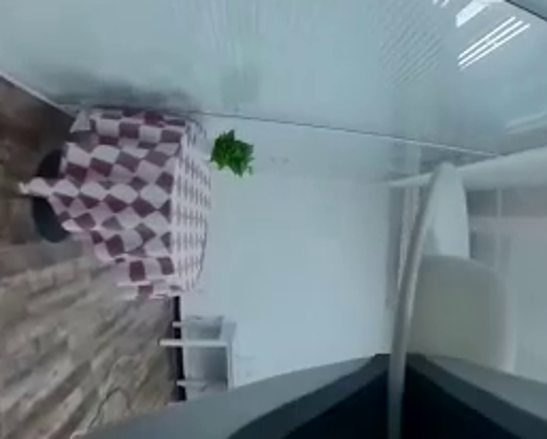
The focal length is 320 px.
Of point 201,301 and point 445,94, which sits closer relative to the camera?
point 445,94

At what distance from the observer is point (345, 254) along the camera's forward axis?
3958 mm

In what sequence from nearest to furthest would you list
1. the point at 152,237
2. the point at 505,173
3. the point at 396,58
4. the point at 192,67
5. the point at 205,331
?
1. the point at 396,58
2. the point at 192,67
3. the point at 152,237
4. the point at 505,173
5. the point at 205,331

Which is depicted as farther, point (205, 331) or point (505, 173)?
point (205, 331)

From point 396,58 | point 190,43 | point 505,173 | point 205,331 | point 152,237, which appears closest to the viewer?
point 396,58

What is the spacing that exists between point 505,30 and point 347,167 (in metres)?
2.31

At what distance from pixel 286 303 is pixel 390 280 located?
138.1 centimetres

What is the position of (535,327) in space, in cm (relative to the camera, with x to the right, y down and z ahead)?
(229.0, 107.0, 219.5)

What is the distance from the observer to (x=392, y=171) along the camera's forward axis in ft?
9.12

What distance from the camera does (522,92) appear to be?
2.440 ft

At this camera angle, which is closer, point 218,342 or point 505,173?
point 505,173

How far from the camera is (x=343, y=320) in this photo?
398.5 cm

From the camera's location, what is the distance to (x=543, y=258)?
2.16 m

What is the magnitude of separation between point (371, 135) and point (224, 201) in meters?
2.51

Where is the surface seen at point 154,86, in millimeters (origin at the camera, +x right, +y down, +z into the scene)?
(-462, -475, 1195)

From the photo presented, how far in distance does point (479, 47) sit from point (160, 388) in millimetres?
3788

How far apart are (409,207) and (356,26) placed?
332.1 cm

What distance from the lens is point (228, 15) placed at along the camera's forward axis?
68.7 cm

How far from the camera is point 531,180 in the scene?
7.013 feet

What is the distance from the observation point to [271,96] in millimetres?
1193

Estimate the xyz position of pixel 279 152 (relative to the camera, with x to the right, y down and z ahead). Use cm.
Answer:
(3.3, -47.1, 230.4)

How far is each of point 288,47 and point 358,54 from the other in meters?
0.19

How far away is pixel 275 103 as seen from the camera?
125.3 centimetres
